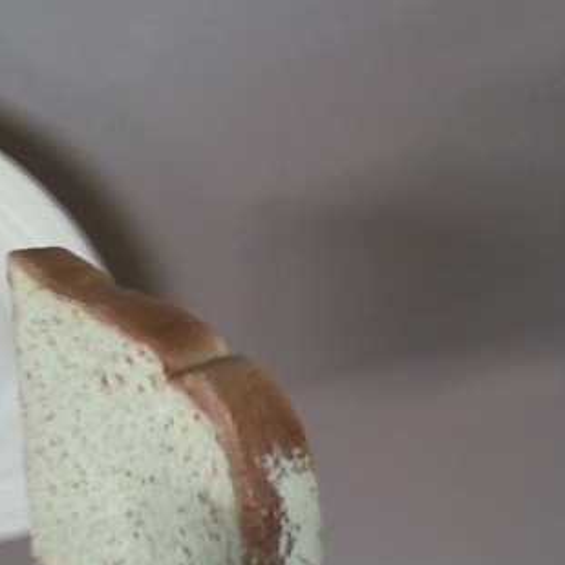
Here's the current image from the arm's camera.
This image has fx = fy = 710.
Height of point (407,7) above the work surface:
0 cm
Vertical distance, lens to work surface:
41 cm
